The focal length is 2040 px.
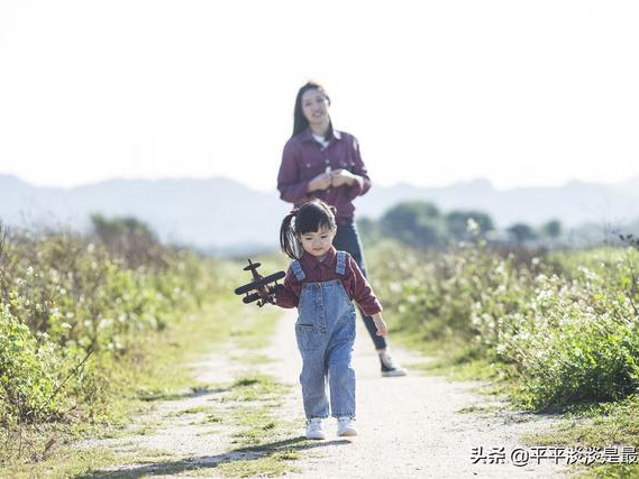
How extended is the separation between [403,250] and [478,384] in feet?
124

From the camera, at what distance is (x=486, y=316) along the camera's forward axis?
1940cm

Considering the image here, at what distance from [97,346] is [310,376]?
8.05 m

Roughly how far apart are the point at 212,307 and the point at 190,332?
12.2 meters

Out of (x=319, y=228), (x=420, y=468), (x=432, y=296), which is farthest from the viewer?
(x=432, y=296)

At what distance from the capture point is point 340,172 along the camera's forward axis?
54.4ft

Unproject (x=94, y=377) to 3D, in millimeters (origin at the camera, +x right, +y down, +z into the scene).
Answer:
(-1764, 1085, 16008)

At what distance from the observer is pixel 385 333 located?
1292cm

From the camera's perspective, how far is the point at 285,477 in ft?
32.7

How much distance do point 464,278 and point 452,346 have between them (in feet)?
10.6

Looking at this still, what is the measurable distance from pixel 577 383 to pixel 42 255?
440 inches

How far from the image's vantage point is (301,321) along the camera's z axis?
41.2ft

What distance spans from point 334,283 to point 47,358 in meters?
2.39

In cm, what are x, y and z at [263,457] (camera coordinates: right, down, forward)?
(-31, 119, 1110)

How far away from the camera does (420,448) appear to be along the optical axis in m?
11.3

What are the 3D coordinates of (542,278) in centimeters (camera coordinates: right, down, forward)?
(167, 29, 1526)

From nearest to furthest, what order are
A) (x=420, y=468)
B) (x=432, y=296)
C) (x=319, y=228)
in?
(x=420, y=468), (x=319, y=228), (x=432, y=296)

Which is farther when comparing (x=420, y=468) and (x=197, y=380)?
(x=197, y=380)

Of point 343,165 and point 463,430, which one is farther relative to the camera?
point 343,165

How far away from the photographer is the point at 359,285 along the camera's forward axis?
501 inches

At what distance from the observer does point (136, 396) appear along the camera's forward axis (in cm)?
1698

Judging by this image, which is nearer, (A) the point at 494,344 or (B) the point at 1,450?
(B) the point at 1,450

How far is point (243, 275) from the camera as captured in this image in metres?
63.4
